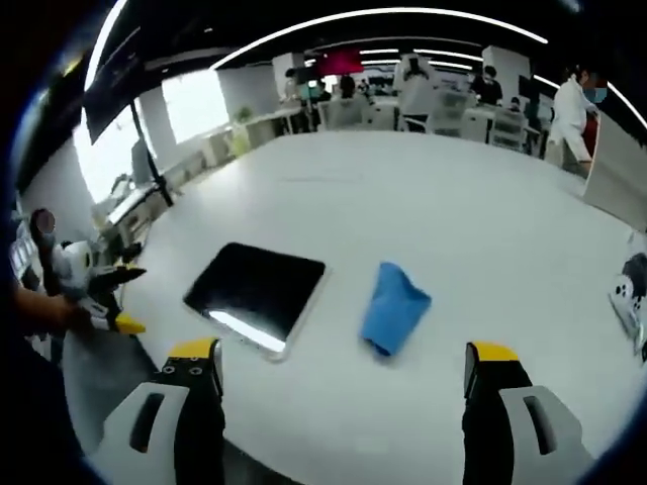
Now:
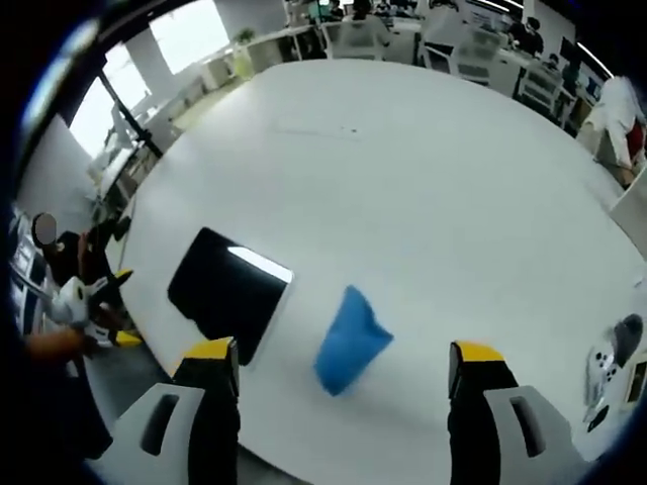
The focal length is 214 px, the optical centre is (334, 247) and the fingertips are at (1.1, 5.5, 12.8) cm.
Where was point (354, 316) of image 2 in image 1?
[393, 283]
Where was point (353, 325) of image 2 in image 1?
[394, 290]
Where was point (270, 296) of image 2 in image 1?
[306, 283]
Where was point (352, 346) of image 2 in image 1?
[396, 307]
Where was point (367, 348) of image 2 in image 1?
[410, 309]
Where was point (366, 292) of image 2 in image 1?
[400, 265]
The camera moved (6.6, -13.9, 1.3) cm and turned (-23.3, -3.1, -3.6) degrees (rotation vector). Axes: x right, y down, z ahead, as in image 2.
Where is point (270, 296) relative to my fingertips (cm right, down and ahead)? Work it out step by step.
Match in image 1: (306, 283)
Lens distortion: small
Without the rotation = (306, 283) rotated by (23.3, 3.1, 3.6) degrees = (318, 193)
Parallax in y = 193 - 296 = -103 px
Pixels from centre = 193 - 247 = -54 px
Depth = (focal length * move down - pixels from centre * move ahead) / parallax = (214 * (-13.9) - (-54) * 1.3) / (-103) = (-2974.6 - (-70.2)) / (-103) = -2904.4 / (-103) = 28.2 cm
Right of the camera ≈ -8.9 cm
Down from the camera ≈ 6.8 cm
From the fingertips = (right, down, depth) - fingertips = (-8.9, 6.8, 28.2) - (1.1, 5.5, 12.8) = (-10.0, 1.3, 15.4) cm
Is that point where the fingertips would close? no
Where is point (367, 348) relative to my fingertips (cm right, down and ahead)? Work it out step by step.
Match in image 1: (410, 309)
Lens distortion: small
Without the rotation = (410, 309) rotated by (23.3, 3.1, 3.6) degrees = (419, 225)
Parallax in y = 225 - 348 = -123 px
Pixels from centre = 225 - 247 = -22 px
Depth = (focal length * move down - pixels from centre * move ahead) / parallax = (214 * (-13.9) - (-22) * 1.3) / (-123) = (-2974.6 - (-28.6)) / (-123) = -2946 / (-123) = 24.0 cm
Right of the camera ≈ 4.0 cm
Down from the camera ≈ 12.4 cm
From the fingertips = (right, down, depth) - fingertips = (4.0, 12.4, 24.0) - (1.1, 5.5, 12.8) = (2.9, 6.9, 11.2) cm
Is that point where the fingertips would close? no
